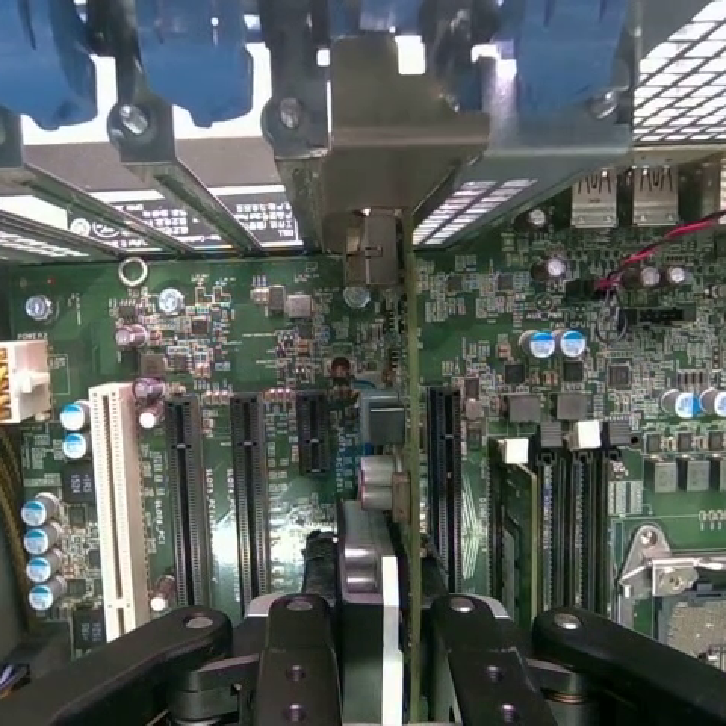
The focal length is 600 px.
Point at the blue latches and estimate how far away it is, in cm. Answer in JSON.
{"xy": [191, 62], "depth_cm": 6.6}
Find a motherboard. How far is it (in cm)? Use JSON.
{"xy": [230, 324], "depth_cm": 18.7}
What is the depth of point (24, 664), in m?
0.174
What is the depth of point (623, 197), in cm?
17.2
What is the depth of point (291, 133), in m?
0.079
